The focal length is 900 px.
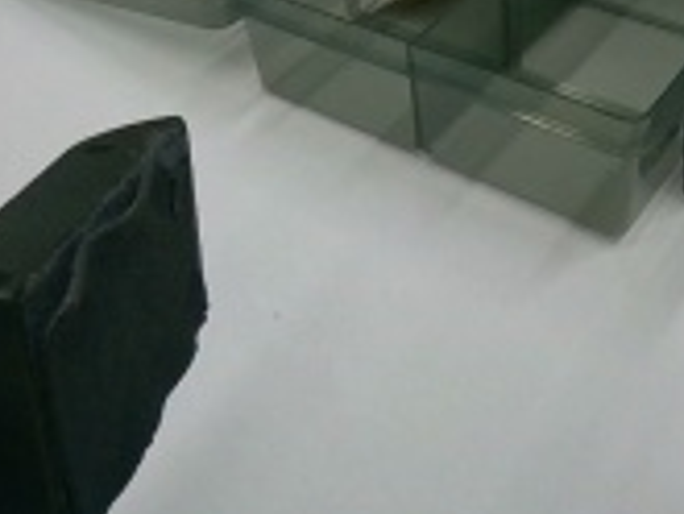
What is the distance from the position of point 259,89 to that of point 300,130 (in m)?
0.03

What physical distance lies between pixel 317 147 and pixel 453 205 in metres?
0.05

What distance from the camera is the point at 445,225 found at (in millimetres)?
240

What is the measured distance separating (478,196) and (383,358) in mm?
58

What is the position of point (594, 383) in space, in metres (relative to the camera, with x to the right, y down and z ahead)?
(0.058, 0.029, 0.201)

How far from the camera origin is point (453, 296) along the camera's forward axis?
0.22m

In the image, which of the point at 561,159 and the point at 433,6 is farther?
the point at 433,6

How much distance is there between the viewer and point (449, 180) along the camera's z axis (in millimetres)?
252

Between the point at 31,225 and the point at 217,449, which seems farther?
the point at 217,449

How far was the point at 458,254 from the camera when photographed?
0.763 feet

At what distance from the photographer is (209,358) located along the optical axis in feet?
0.72

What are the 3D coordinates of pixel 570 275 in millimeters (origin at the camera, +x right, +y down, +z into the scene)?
(58, 5, 223)

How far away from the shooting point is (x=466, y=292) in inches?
8.81

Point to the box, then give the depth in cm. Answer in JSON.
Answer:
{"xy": [553, 159], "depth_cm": 22.4}

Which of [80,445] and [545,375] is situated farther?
[545,375]

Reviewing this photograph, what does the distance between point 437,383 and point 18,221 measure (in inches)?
5.36

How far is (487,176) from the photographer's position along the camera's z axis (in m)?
0.24

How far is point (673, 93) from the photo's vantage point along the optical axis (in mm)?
205
